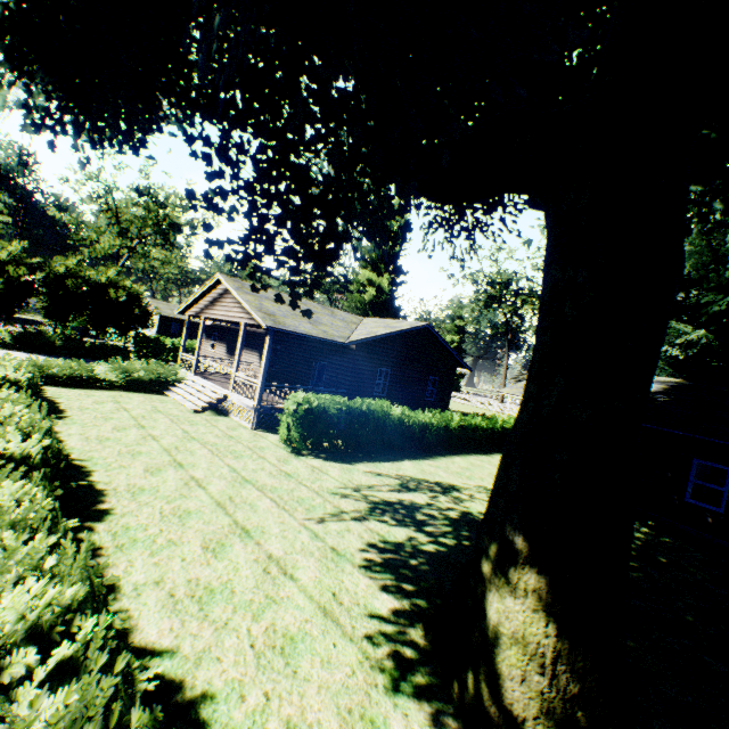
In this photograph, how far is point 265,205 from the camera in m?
6.00

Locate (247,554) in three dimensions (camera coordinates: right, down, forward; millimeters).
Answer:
(-2165, 3516, 6758)

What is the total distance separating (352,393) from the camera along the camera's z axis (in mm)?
19375

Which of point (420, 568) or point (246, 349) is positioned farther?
point (246, 349)

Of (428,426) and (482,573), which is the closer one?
(482,573)

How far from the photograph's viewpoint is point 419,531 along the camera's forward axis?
9.08 m

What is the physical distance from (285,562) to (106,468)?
18.6 ft

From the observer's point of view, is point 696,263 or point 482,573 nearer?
point 482,573

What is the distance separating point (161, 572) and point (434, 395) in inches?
810

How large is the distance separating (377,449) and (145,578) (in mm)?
11631

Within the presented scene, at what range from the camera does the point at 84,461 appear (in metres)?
9.32

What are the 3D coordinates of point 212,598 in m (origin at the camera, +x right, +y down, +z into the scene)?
(-2.28, 3.52, 5.48)

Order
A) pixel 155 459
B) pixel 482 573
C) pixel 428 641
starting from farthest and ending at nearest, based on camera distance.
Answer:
pixel 155 459 > pixel 428 641 > pixel 482 573

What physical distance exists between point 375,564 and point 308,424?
699 cm

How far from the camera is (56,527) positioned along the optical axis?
5.33 metres

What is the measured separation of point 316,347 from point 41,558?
1722 cm

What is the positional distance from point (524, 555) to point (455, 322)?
2338 inches

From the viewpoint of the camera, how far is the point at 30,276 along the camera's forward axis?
25.2 meters

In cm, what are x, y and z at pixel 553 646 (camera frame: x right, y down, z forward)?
(206, 309, 399)

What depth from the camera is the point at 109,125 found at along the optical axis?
5680mm

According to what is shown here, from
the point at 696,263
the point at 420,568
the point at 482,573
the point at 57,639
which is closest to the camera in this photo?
the point at 57,639

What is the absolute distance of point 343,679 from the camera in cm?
455

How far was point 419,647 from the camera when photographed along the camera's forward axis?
5.31 m
